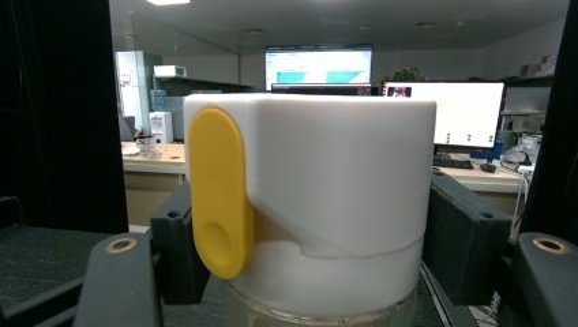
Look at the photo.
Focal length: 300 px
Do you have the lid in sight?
yes
